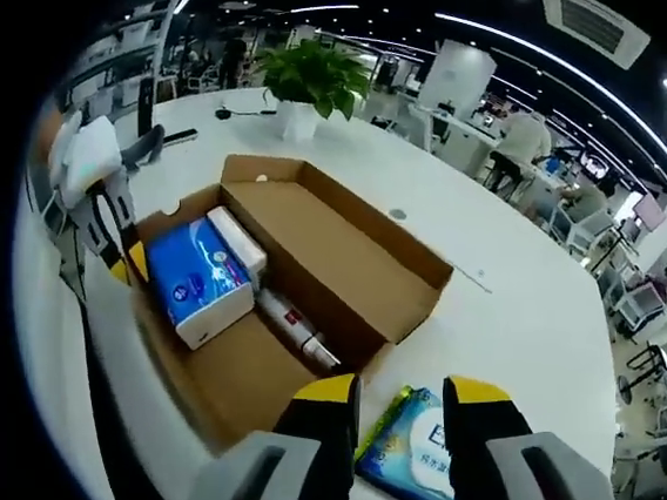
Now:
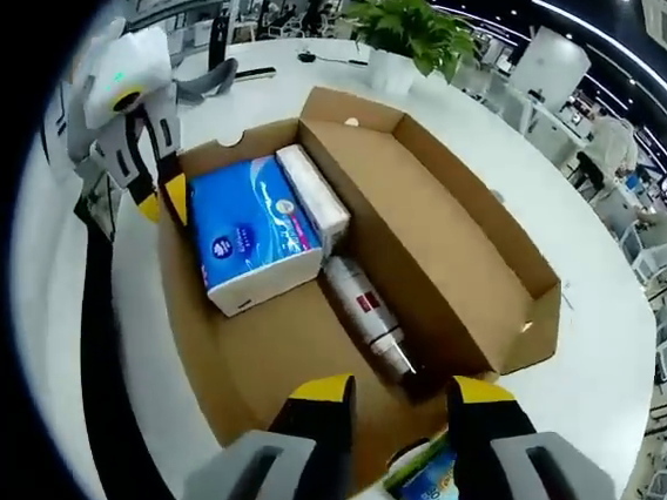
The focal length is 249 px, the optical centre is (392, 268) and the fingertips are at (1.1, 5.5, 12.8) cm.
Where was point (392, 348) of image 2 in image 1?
[318, 348]
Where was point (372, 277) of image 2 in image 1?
[292, 298]
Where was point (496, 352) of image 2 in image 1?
[392, 330]
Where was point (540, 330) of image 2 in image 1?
[429, 307]
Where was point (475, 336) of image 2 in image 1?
[371, 322]
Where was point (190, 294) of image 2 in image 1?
[162, 334]
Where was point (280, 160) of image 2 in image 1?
[210, 220]
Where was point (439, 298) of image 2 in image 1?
[339, 301]
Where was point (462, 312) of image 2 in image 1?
[358, 307]
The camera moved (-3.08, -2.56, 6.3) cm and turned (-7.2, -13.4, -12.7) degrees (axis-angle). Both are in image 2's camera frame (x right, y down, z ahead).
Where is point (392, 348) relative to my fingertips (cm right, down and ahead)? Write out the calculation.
Match in image 1: (318, 348)
Lens distortion: small
Corrected for the turn = (318, 348) rotated by (7.2, 13.4, 12.7) degrees = (368, 301)
Disparity in y = 301 - 348 = -47 px
Pixels from centre = 301 - 268 = 33 px
Depth = (focal length * move down - pixels from centre * move ahead) / disparity = (249 * (-2.56) - 33 * 6.3) / (-47) = (-637.44 - 207.9) / (-47) = -845.34 / (-47) = 18.0 cm
Right of the camera ≈ 0.0 cm
Down from the camera ≈ 6.1 cm
Offset = (right, down, depth) - fingertips = (0.0, 6.1, 18.0) - (1.1, 5.5, 12.8) = (-1.1, 0.6, 5.2) cm
Would the fingertips close on that exact spot? no
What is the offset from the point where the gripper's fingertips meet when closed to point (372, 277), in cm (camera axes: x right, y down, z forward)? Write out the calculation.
Match in image 1: (292, 298)
Lens distortion: small
Corrected for the turn = (292, 298) rotated by (7.2, 13.4, 12.7) degrees = (354, 251)
Disparity in y = 251 - 277 = -26 px
Pixels from centre = 251 - 268 = -17 px
Depth = (focal length * move down - pixels from centre * move ahead) / disparity = (249 * (-2.56) - (-17) * 6.3) / (-26) = (-637.44 - (-107.1)) / (-26) = -530.34 / (-26) = 20.4 cm
Right of the camera = (x - centre x) * depth / focal length = (372 - 392) * 20.4 / 249 = -1.6 cm
Down from the camera = (y - centre y) * depth / focal length = (277 - 268) * 20.4 / 249 = 0.7 cm
Offset = (right, down, depth) - fingertips = (-1.6, 0.7, 20.4) - (1.1, 5.5, 12.8) = (-2.7, -4.8, 7.6) cm
Would the fingertips close on that exact spot? no
